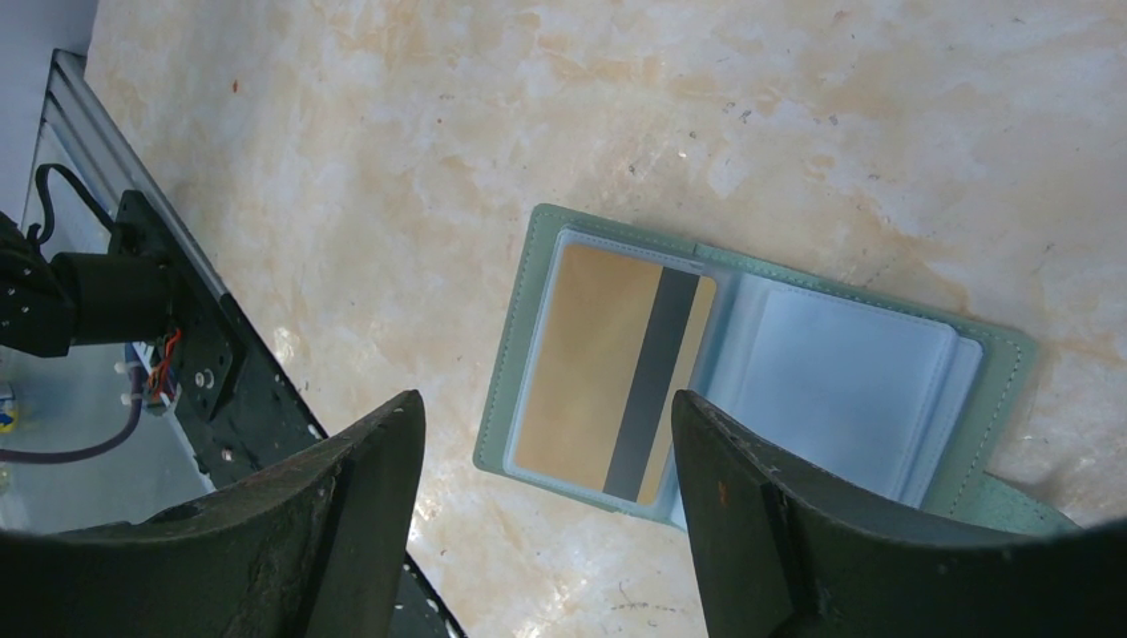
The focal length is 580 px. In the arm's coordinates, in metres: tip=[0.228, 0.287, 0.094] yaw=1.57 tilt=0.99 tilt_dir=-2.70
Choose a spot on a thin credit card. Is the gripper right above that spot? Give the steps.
Thin credit card: at (627, 305)
Spot straight below the gripper: (648, 380)
Gap right in the image ~ -0.006 m
Gap up in the image ~ 0.026 m
Image right, in the arm's axes = (cos(yaw), sin(yaw)) = (cos(1.57), sin(1.57)) = (0.001, 1.000)
Image up, in the arm's axes = (-sin(yaw), cos(yaw)) = (-1.000, 0.001)
Move = gap right * image right + gap up * image up = -0.006 * (0.001, 1.000) + 0.026 * (-1.000, 0.001) = (-0.026, -0.006) m
Goal = tip + move = (0.228, 0.287) + (-0.026, -0.006) = (0.202, 0.281) m
Length of the move = sqrt((-0.026)**2 + (-0.006)**2) = 0.027 m
Lined up (within 0.02 m)? 0.027 >= 0.02, so no
